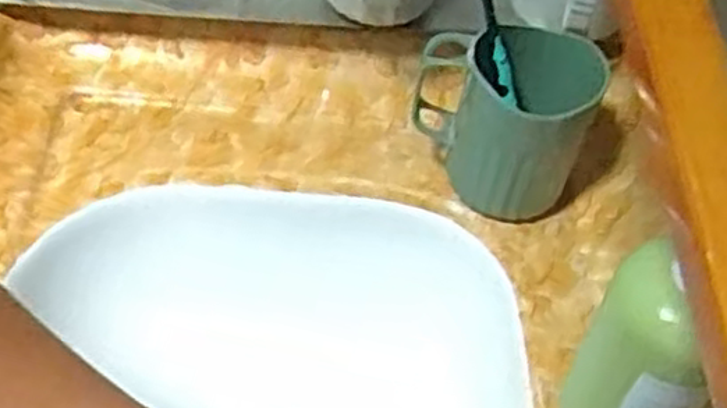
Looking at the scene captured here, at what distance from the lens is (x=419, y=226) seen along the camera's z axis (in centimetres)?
64.7

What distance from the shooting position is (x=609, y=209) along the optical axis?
62.3cm

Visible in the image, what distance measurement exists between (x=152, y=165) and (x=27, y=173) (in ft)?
0.276

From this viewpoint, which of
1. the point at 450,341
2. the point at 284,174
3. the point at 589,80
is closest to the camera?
the point at 589,80

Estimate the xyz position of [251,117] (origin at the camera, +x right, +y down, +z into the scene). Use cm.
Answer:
(-8.1, -6.2, 67.1)

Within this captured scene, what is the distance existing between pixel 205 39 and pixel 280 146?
102 mm

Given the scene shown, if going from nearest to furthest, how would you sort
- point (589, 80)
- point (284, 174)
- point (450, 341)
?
point (589, 80) → point (284, 174) → point (450, 341)

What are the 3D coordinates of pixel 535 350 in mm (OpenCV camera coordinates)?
(105, 89, 566)

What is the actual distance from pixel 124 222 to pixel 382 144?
22.7 cm

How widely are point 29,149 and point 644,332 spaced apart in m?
0.405

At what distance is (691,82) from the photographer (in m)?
0.308

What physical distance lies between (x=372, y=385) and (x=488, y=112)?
0.296 meters

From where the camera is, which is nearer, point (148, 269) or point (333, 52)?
point (333, 52)

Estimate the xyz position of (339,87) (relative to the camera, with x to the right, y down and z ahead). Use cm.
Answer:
(-1.8, -8.6, 68.9)

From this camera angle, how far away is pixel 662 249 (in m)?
0.448

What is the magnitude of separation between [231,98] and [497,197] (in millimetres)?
205

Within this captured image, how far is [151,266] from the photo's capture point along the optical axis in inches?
30.07

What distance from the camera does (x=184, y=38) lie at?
0.687m

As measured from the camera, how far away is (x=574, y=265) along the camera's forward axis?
60.9 centimetres

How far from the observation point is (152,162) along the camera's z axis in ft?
2.062

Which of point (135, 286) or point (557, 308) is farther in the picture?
point (135, 286)

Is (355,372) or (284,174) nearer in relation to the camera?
(284,174)

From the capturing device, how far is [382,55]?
0.693 m
